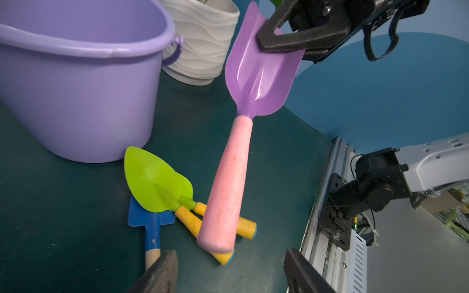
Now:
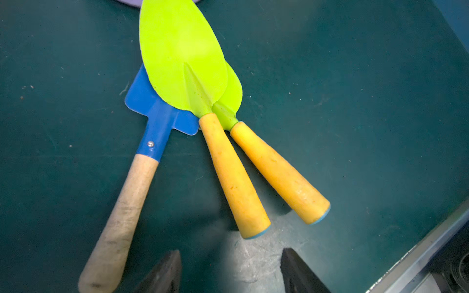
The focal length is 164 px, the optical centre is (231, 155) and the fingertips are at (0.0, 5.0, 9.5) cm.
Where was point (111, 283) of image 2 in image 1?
out of view
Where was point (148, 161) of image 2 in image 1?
[155, 251]
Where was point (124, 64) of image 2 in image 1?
[112, 201]
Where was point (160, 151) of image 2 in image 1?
[159, 242]
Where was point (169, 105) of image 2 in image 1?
[154, 212]
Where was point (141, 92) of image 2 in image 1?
[135, 214]
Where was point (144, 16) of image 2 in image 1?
[126, 166]
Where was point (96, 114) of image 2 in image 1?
[106, 240]
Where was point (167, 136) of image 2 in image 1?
[159, 231]
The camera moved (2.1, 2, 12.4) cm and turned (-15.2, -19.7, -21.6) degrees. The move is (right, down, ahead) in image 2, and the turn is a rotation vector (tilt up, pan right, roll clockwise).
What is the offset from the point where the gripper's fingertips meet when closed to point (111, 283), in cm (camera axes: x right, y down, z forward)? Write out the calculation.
In image 1: out of view, so can't triangulate
Depth: about 10.5 cm
Right of the camera: about -7.8 cm
Down from the camera: about 7.7 cm
Offset = (right, down, depth) - fingertips = (-7.8, 7.7, 10.5) - (0.0, 5.0, 9.5) = (-7.8, 2.7, 1.0) cm
Would closing now pinch that exact spot? no
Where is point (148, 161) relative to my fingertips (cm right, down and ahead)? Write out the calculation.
In image 1: (155, 251)
Lens distortion: small
Corrected for the turn = (155, 251) rotated by (15.2, 19.7, 21.6) degrees = (202, 175)
Disparity in x = 202 - 148 = 54 px
Pixels from centre = 202 - 231 = -29 px
Depth = (focal length * move right - pixels from centre * move ahead) / disparity = (164 * 2.1 - (-29) * 12.4) / 54 = (344.4 - (-359.6)) / 54 = 704 / 54 = 13.0 cm
Right of the camera = (x - centre x) * depth / focal length = (148 - 231) * 13.0 / 164 = -6.6 cm
Down from the camera = (y - centre y) * depth / focal length = (161 - 155) * 13.0 / 164 = 0.5 cm
Offset = (right, down, depth) - fingertips = (-6.6, 0.5, 13.0) - (0.0, 5.0, 9.5) = (-6.6, -4.5, 3.5) cm
Would closing now pinch that exact spot? no
